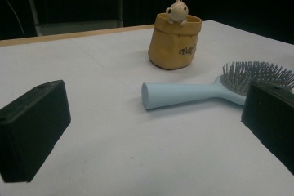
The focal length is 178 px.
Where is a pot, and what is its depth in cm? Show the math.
Position in the image: (176, 42)
Edges: (167, 70), (178, 22)
Span in the image = sqrt((178 - 167)^2 + (70 - 22)^2) = 49 px
Actual span: about 7.5 cm
Distance from the camera = focal length * actual span / span in the image = 178 * 7.5 / 49 = 27.2 cm
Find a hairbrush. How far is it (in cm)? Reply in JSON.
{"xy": [203, 86], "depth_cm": 22.4}
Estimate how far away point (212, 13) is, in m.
0.887
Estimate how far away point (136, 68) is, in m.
0.297
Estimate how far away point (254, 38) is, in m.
0.515
